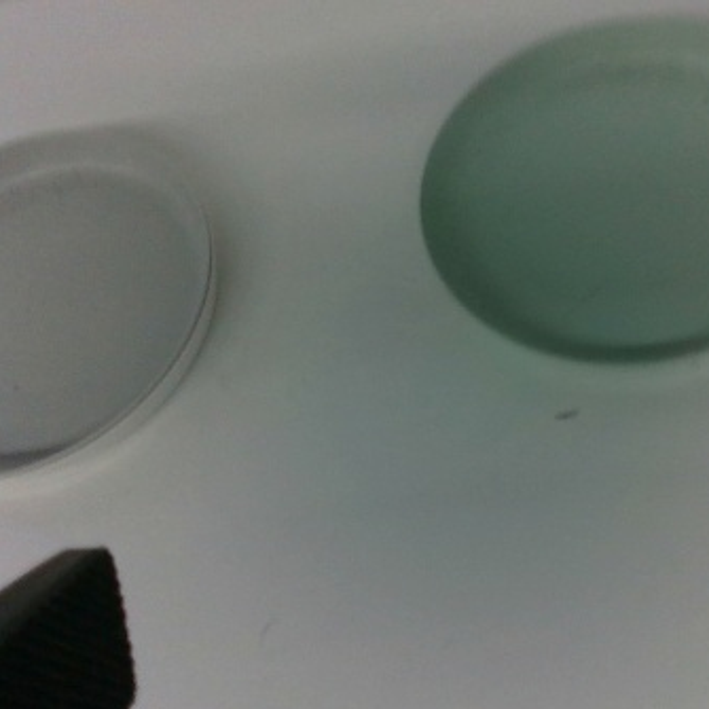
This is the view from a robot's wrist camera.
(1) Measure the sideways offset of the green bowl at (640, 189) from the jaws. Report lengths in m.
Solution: Right by 0.070 m.
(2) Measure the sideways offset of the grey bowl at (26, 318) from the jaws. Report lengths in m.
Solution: Left by 0.219 m.
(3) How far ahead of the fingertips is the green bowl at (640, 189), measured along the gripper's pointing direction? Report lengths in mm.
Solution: 338 mm.
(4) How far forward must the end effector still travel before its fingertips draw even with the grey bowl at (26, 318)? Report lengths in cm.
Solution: 34.0 cm.
